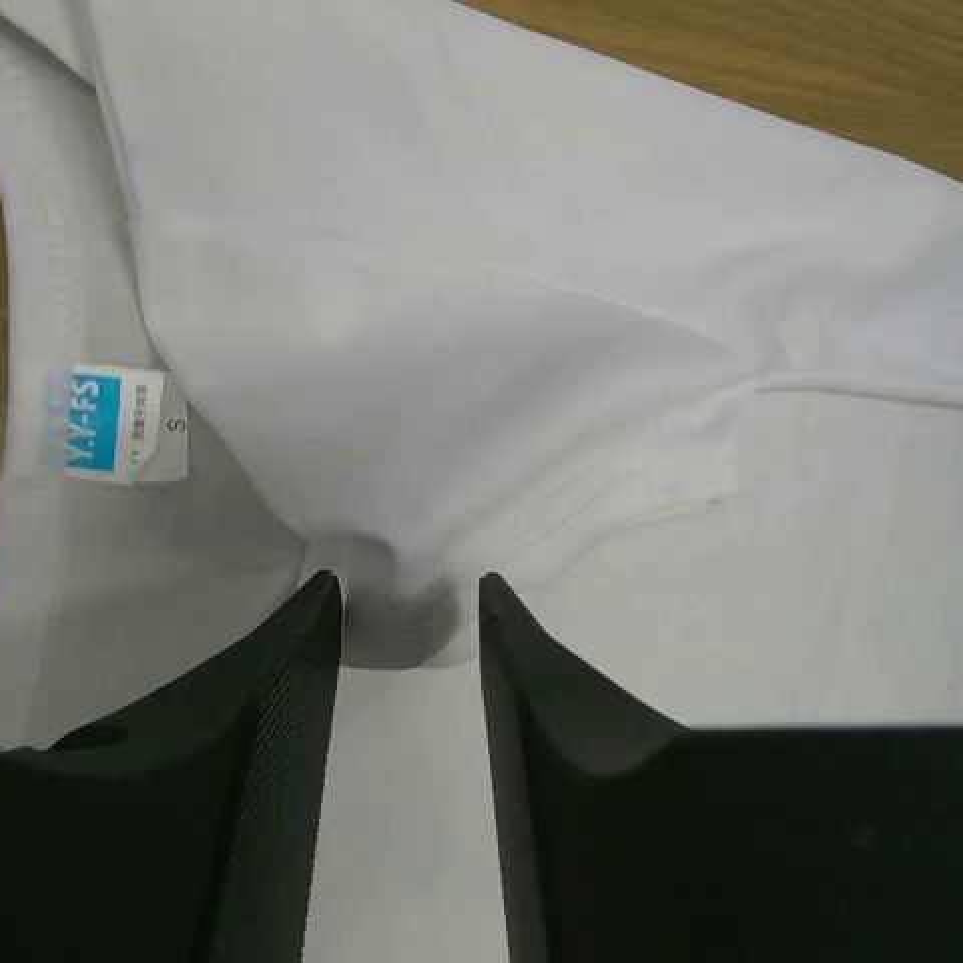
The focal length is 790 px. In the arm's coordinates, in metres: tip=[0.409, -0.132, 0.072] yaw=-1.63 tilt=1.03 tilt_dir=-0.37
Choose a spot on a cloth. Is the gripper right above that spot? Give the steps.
Cloth: at (462, 271)
Where the gripper would land: (318, 583)
Offset right in the image ≈ 0.035 m
Offset up in the image ≈ 0.082 m
Image right, in the arm's axes = (cos(yaw), sin(yaw)) = (cos(-1.63), sin(-1.63)) = (-0.059, -0.998)
Image up, in the arm's axes = (-sin(yaw), cos(yaw)) = (0.998, -0.059)
Move = offset right × image right + offset up × image up = 0.035 × (-0.059, -0.998) + 0.082 × (0.998, -0.059) = (0.080, -0.040) m
Target = tip + move = (0.409, -0.132) + (0.080, -0.040) = (0.489, -0.172) m
Length of the move = √(0.080² + (-0.040)²) = 0.089 m
Lined up (within 0.02 m)? 0.089 ≥ 0.02, so no
